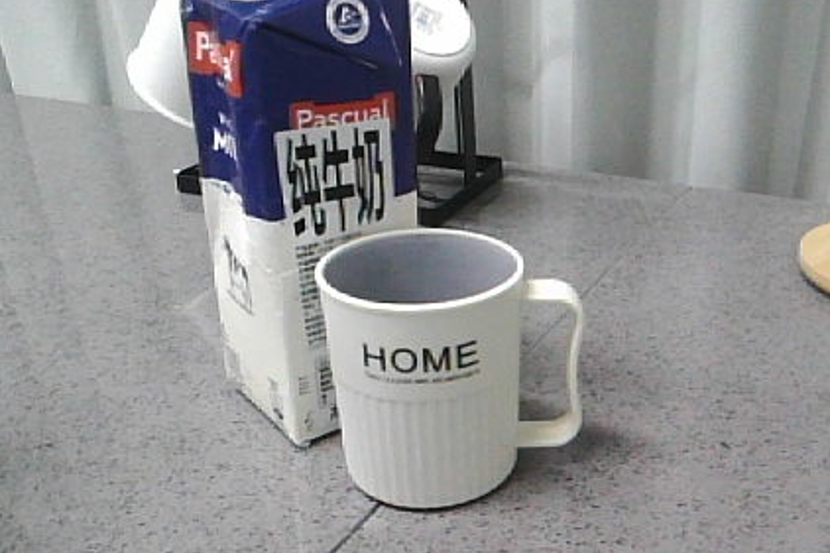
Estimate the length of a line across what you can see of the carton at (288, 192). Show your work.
Actual span: about 9.2 cm
Edge pixels: (204, 197), (418, 186)
Span in pixels = sqrt((418 - 204)^2 + (197 - 186)^2) = 214 px
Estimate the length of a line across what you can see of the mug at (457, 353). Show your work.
Actual span: about 11.6 cm
Edge pixels: (438, 228), (480, 496)
Span in pixels = sqrt((480 - 438)^2 + (496 - 228)^2) = 271 px
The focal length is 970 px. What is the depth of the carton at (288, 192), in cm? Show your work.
Distance from the camera = focal length * actual span / span in pixels = 970 * 9.2 / 214 = 41.7 cm
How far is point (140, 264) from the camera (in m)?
0.621
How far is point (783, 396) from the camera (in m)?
0.489
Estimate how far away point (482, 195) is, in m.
0.744
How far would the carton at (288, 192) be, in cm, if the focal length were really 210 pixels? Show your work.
Distance from the camera = focal length * actual span / span in pixels = 210 * 9.2 / 214 = 9.0 cm
